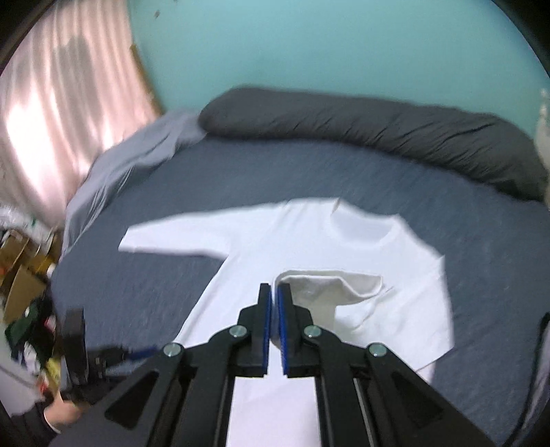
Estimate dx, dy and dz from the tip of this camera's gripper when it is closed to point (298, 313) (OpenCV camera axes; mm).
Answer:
(13, 4, -28)

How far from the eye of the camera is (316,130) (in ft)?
2.550

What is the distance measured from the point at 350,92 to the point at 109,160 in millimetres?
1367

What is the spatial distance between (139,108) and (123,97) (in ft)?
0.712

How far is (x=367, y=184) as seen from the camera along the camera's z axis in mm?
592

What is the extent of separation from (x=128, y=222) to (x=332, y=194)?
28.40 inches

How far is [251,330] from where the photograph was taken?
0.287 feet

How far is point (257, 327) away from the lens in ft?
0.293

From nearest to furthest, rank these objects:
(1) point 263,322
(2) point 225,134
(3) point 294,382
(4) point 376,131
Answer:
(1) point 263,322, (3) point 294,382, (4) point 376,131, (2) point 225,134

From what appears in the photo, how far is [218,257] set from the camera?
484 millimetres

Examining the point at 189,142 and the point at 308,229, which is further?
the point at 189,142

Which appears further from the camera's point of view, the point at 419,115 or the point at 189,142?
the point at 189,142

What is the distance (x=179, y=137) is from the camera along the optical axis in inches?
42.94

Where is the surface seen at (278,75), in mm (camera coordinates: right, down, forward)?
(38, -877, 917)

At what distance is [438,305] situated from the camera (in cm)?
29.1

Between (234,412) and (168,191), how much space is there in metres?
0.778

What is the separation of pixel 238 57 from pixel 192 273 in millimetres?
1231

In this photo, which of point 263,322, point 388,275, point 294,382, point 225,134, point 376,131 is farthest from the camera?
point 225,134

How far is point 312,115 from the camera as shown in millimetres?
761

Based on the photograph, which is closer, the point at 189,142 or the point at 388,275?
the point at 388,275

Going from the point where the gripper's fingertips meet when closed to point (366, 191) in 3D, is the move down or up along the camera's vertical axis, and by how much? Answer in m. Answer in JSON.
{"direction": "up", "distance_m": 0.166}

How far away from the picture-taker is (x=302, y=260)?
44.0cm

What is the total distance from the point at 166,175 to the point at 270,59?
2.749 ft

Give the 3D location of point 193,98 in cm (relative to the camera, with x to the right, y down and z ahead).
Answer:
(-59.6, -104.7, 128.4)

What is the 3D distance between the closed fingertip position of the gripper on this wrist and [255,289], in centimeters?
29.2

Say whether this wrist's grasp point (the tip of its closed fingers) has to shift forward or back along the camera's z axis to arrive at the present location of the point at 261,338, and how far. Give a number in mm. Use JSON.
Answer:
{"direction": "back", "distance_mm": 47}

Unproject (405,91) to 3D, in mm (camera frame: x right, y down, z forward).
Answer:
(612, -651, 644)
